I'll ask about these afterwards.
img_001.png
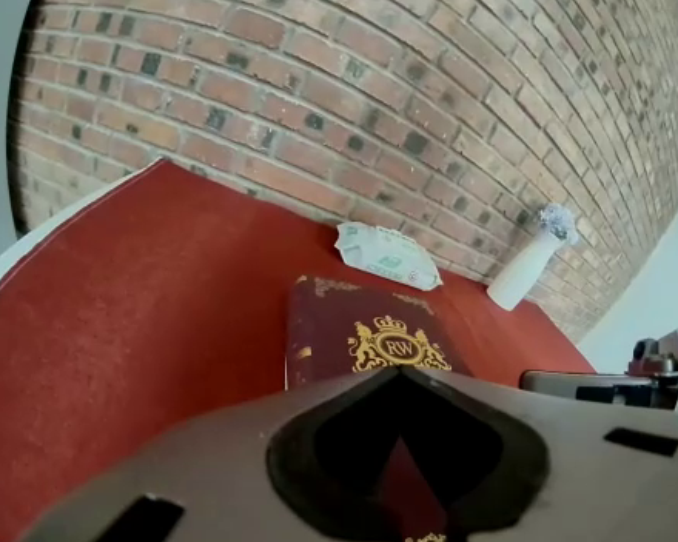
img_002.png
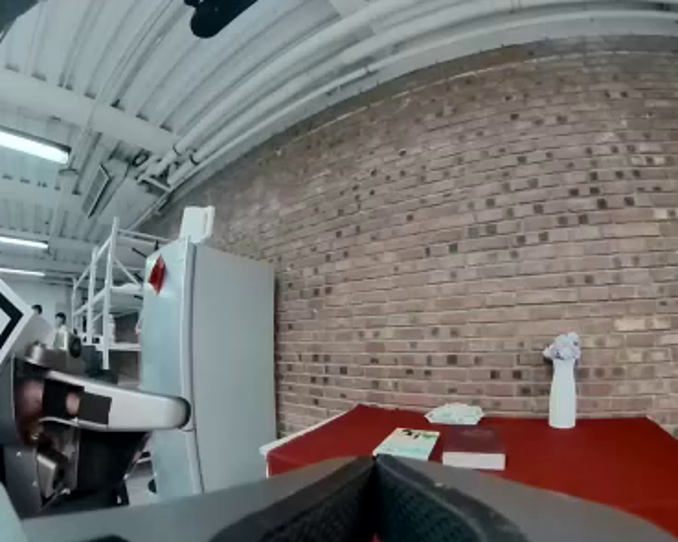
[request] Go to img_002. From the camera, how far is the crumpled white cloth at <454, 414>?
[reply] roughly 83.9 centimeters
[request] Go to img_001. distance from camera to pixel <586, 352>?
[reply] roughly 96.8 centimeters
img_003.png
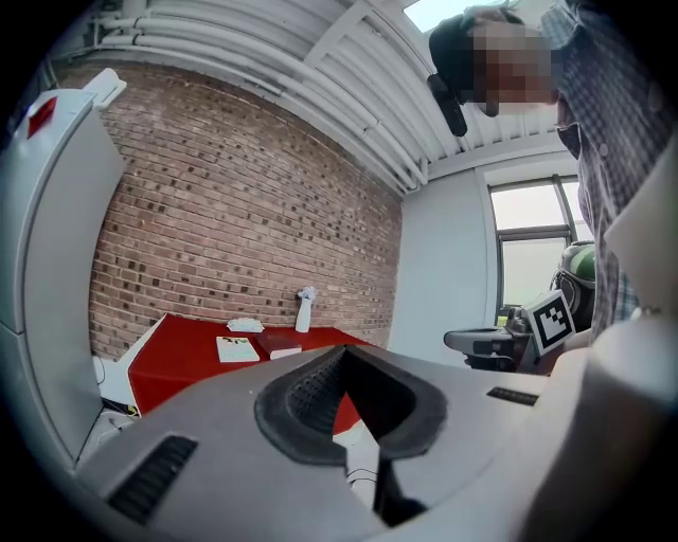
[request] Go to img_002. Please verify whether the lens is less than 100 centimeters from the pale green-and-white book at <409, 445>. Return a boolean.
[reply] true
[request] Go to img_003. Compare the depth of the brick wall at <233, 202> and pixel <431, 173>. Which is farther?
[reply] pixel <431, 173>
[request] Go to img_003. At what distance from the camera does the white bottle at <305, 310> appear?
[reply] roughly 108.2 centimeters
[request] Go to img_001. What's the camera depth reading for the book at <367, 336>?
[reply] roughly 18.5 centimeters
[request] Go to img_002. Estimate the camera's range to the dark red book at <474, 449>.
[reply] roughly 53.4 centimeters
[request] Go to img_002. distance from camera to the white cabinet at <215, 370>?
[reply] roughly 118.6 centimeters
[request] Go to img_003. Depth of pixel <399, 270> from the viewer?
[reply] roughly 202.7 centimeters
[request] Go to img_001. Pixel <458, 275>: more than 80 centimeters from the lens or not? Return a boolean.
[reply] false
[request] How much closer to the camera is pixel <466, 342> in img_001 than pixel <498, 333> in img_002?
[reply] 60.4 centimeters
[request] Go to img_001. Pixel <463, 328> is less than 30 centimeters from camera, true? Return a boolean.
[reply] false
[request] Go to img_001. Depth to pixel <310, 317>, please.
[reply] roughly 18.0 centimeters
